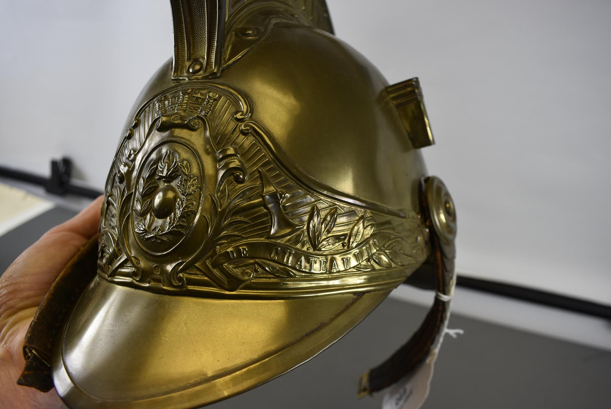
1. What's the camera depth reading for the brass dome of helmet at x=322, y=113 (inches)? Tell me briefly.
About 14 in from the camera.
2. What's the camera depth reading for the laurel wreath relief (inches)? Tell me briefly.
About 14 in from the camera.
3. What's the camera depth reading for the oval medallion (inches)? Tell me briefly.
About 14 in from the camera.
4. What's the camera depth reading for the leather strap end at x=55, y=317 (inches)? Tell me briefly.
About 16 in from the camera.
